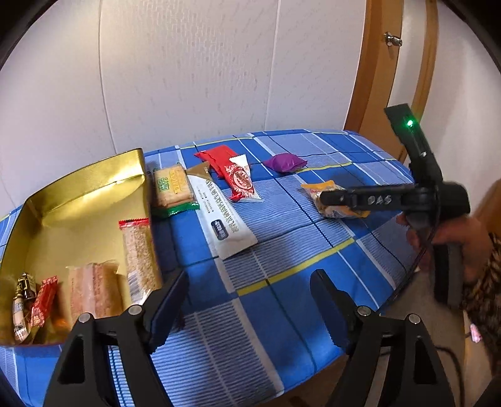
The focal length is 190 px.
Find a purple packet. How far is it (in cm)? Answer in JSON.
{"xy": [283, 162], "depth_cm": 29.6}
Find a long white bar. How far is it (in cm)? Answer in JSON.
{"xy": [224, 219], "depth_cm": 22.5}
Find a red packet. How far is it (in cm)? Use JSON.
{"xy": [219, 155], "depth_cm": 32.4}
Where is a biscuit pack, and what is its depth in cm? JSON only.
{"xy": [172, 188], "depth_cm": 25.0}
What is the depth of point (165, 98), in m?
0.327
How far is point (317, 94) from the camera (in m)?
0.480
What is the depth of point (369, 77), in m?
0.494
